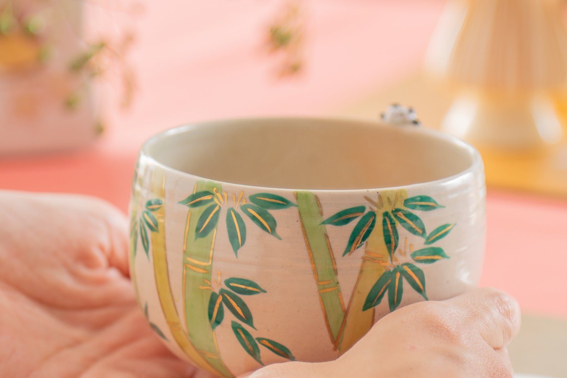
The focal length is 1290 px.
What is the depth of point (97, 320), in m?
0.517
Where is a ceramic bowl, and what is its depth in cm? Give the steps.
Location: (299, 233)
Edge pixels: (133, 261), (482, 202)
Size in pixels = √((482 − 133)² + (261 − 202)²) = 354 px
Actual size ≈ 12.0 cm
Depth = focal length × actual size ÷ size in pixels = 1290 × 12.0 ÷ 354 = 43.7 cm
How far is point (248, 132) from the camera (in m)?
0.507
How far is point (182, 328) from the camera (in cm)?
45.4
